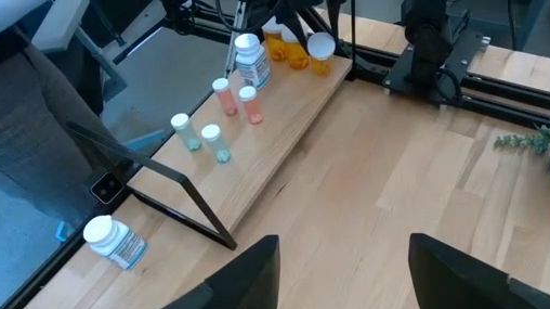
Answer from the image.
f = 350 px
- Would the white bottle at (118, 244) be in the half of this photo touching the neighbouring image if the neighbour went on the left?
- Yes
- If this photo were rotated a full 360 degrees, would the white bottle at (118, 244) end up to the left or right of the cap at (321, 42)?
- Left
